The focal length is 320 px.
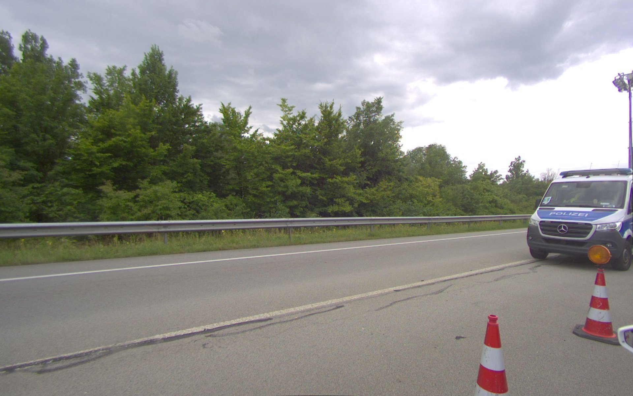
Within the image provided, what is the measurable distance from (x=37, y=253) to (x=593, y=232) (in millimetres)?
12439

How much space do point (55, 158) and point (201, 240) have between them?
758 centimetres

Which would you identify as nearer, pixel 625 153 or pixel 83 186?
pixel 625 153

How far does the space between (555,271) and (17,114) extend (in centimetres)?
1948

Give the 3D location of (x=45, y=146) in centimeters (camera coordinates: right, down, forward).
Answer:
(-1097, -207, 1302)

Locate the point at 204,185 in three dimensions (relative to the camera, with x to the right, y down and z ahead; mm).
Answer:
(-5582, -679, 15792)

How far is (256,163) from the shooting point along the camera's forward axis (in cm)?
1900

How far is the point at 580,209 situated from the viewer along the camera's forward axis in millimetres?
7973

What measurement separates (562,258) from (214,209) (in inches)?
478

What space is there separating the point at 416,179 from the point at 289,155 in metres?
12.2

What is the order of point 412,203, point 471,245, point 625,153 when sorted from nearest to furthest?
point 471,245 < point 625,153 < point 412,203

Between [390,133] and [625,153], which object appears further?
[390,133]

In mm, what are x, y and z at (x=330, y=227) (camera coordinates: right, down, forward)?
(537, 1200, 14896)

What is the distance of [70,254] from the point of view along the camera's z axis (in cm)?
728

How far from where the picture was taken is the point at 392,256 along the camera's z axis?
8.44m

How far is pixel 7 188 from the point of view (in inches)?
452

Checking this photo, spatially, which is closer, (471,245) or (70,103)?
(471,245)

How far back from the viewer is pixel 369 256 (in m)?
8.34

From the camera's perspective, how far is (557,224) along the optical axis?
8.00 meters

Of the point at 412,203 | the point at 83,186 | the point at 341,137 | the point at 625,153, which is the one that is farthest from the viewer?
the point at 341,137

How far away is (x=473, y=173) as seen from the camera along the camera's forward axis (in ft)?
86.6

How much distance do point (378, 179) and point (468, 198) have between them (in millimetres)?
7481

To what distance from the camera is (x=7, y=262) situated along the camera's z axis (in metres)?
6.58
